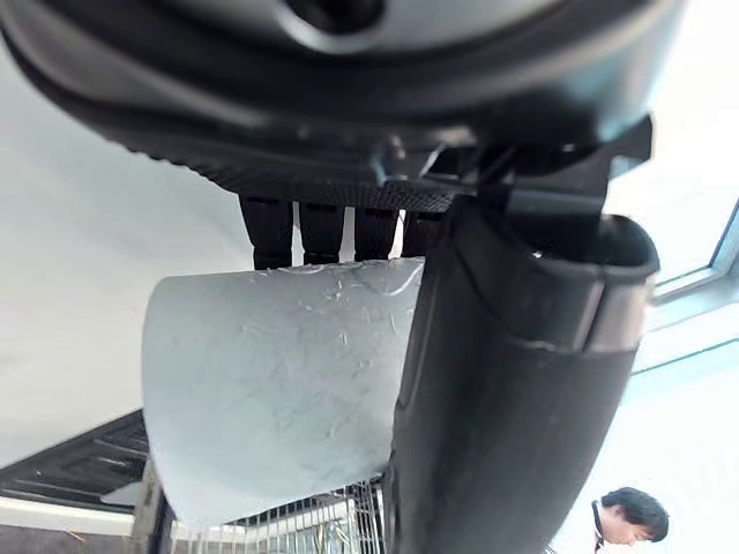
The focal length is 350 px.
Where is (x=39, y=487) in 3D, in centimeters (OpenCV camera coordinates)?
(-48.0, 27.3, 47.4)

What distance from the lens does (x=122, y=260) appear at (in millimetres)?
219

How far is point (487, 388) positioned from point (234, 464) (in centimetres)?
7.0

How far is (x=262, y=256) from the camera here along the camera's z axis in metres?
0.130

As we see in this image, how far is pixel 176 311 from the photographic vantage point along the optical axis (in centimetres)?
9.3

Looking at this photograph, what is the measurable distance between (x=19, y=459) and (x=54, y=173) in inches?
17.58

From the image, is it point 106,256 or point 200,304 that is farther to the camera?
point 106,256

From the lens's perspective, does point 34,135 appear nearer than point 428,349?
No

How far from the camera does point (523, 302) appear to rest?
45 millimetres

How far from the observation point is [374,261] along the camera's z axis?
11.4 cm

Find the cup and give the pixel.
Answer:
[277,387]

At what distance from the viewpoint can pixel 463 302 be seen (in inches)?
2.06

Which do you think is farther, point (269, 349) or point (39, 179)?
point (39, 179)

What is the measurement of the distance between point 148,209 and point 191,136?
6.98 inches

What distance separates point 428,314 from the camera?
0.201ft

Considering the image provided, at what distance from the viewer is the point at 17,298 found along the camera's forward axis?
0.749 ft

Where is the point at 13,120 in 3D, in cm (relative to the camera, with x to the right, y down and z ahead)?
(-16.3, -7.5, 14.9)
